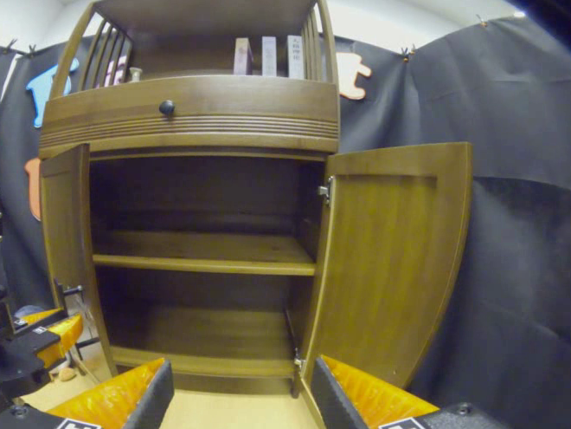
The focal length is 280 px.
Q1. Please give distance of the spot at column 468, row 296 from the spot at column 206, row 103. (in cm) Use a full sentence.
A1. The 3D distance between the spot at column 468, row 296 and the spot at column 206, row 103 comes to 99.7 centimetres.

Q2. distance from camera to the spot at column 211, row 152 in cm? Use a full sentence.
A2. From where the picture was taken, the spot at column 211, row 152 is about 43.3 centimetres away.

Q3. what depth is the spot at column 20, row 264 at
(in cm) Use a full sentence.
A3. The spot at column 20, row 264 lies at roughly 69.4 centimetres from the camera.

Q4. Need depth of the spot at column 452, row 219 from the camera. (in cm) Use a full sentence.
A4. The z-distance from the camera to the spot at column 452, row 219 is 20.3 centimetres.

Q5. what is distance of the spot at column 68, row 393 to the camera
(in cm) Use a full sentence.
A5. From where the picture was taken, the spot at column 68, row 393 is about 37.6 centimetres away.

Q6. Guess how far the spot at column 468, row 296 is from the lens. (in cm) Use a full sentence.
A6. In this image, the depth of the spot at column 468, row 296 is roughly 77.6 centimetres.

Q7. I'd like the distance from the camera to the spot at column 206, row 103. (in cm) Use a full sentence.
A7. The image puts the spot at column 206, row 103 at a depth of 42.0 centimetres.

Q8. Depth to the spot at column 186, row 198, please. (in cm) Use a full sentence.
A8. From the viewpoint of this photo, the spot at column 186, row 198 is 80.8 centimetres away.

